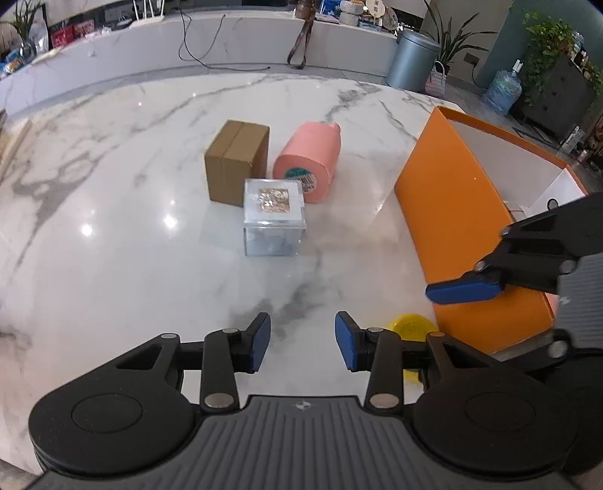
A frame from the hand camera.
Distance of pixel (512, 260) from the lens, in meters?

0.116

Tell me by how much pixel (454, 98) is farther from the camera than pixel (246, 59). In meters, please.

0.375

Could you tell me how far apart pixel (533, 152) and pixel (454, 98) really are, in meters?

1.981

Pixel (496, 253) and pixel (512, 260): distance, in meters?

0.015

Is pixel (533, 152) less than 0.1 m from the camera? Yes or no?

no

